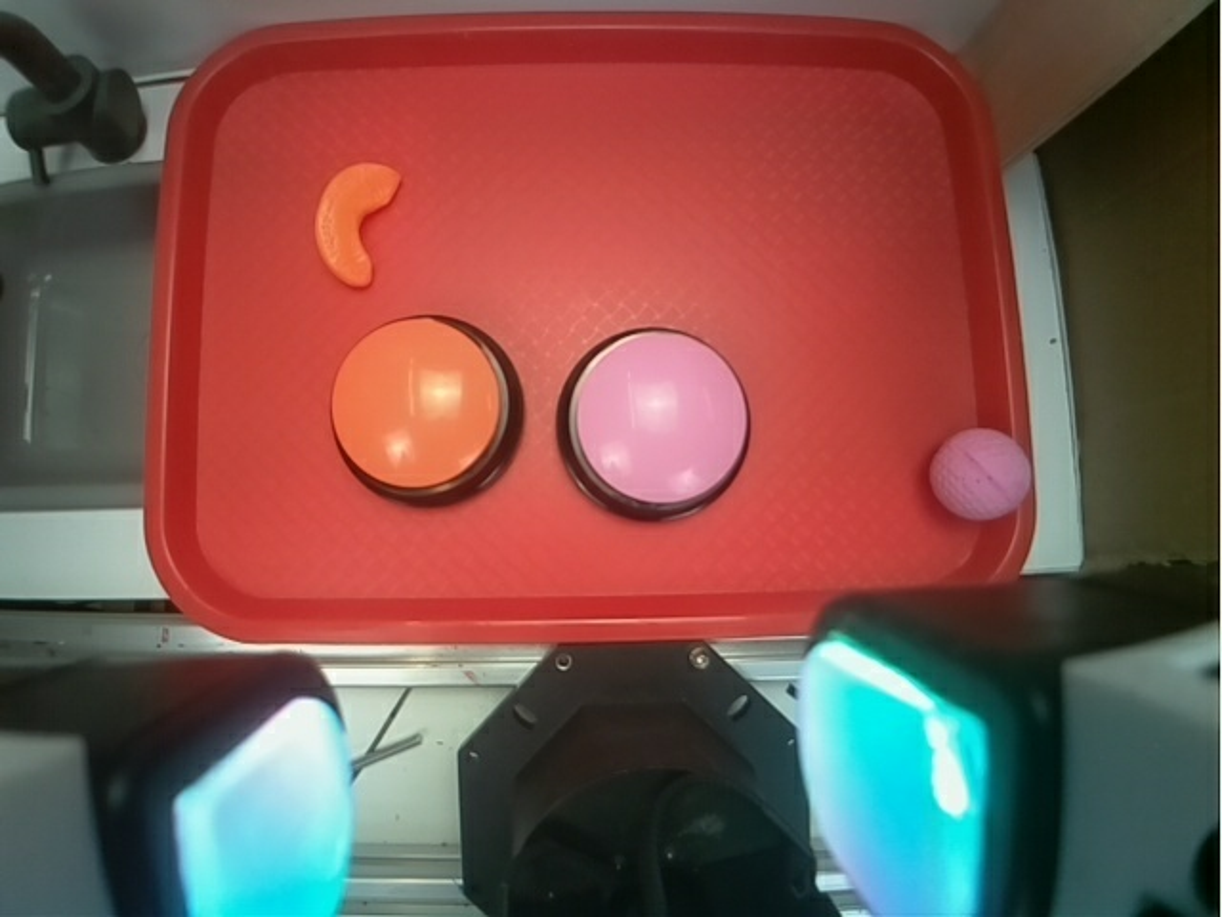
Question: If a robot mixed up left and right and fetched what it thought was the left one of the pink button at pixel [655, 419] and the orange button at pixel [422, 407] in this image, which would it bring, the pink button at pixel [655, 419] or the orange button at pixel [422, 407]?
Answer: the pink button

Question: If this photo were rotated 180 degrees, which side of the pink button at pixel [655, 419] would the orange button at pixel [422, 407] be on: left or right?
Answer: right

